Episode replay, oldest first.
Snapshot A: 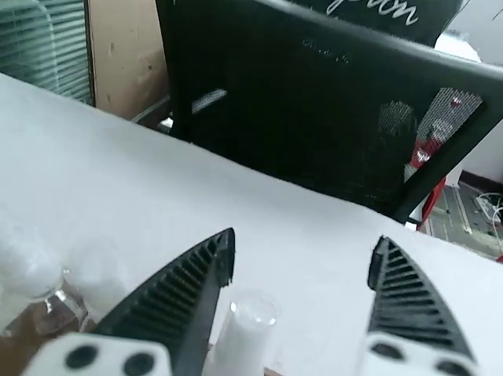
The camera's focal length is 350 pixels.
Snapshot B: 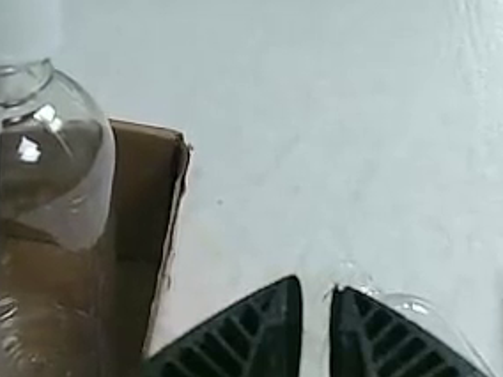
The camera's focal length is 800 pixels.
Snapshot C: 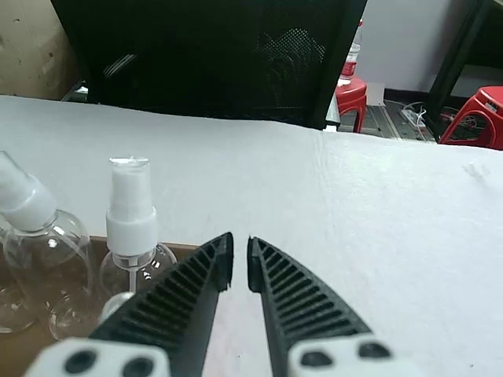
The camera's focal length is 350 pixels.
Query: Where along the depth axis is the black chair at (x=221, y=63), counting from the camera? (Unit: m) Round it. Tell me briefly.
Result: The depth is 0.59m.
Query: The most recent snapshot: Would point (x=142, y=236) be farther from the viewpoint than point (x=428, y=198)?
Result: No.
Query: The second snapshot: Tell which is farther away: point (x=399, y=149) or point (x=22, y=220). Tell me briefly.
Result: Point (x=399, y=149) is farther.
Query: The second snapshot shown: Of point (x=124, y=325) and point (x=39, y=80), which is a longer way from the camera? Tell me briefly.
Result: Point (x=124, y=325) is further away.
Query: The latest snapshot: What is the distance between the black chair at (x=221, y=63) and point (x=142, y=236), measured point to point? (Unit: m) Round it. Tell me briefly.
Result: 0.48m or so.
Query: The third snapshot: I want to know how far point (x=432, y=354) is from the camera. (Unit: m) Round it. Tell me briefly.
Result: That's 0.27m.
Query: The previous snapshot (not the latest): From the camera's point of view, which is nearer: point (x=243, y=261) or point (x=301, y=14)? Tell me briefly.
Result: It's point (x=243, y=261).
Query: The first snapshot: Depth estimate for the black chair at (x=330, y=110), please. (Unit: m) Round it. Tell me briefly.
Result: The camera is 0.54m from the black chair at (x=330, y=110).
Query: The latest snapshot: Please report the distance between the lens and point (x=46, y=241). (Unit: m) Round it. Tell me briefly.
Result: Its depth is about 0.19m.
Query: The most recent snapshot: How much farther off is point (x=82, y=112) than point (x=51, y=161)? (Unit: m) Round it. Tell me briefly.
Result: Point (x=82, y=112) sits 0.07m further back.
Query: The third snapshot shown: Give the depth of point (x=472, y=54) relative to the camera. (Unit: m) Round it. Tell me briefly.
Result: Roughly 1.93m from the viewpoint.
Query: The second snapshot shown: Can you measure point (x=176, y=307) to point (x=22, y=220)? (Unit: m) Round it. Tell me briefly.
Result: It's about 0.09m.
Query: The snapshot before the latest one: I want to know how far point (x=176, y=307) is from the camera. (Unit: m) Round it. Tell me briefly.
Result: Approximately 0.25m.
